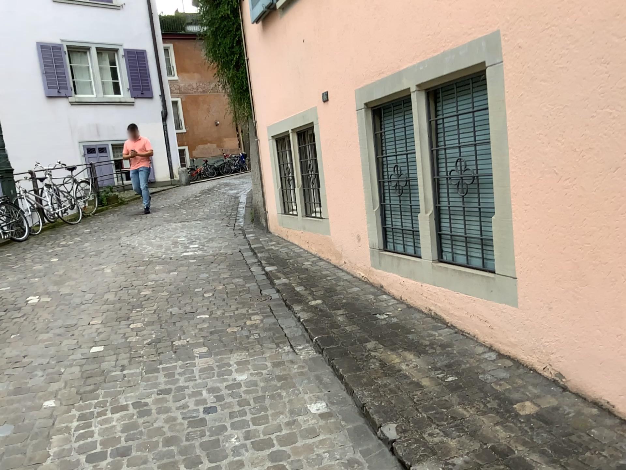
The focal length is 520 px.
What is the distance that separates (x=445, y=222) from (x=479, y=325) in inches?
26.4

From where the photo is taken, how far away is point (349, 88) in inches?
160

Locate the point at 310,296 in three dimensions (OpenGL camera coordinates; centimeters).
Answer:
(2, -47, -400)

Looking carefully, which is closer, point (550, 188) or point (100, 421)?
point (550, 188)

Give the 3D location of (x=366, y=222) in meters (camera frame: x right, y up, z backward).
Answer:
(0.47, 0.10, -4.12)

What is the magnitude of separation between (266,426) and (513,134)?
182 cm

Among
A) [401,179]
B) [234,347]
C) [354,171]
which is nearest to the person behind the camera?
[234,347]

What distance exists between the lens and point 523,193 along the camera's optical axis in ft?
8.30

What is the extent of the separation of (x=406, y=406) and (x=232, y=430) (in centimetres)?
81

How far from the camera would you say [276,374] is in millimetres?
2920

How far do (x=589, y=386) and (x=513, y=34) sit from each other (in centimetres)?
165

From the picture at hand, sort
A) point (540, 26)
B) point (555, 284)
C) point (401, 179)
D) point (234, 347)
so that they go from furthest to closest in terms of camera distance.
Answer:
1. point (401, 179)
2. point (234, 347)
3. point (555, 284)
4. point (540, 26)

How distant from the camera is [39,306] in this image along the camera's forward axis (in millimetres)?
4348

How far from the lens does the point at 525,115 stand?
2.43 metres

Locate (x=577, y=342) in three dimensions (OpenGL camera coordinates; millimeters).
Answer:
(1232, -491, -2375)

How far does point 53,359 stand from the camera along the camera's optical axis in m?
3.27

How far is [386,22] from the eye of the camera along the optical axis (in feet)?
11.3

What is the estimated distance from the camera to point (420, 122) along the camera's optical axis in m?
3.28

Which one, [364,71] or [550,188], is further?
[364,71]

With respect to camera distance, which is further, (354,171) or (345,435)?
(354,171)

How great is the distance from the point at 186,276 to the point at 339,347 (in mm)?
2346

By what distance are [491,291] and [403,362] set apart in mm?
635

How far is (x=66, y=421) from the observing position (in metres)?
2.57
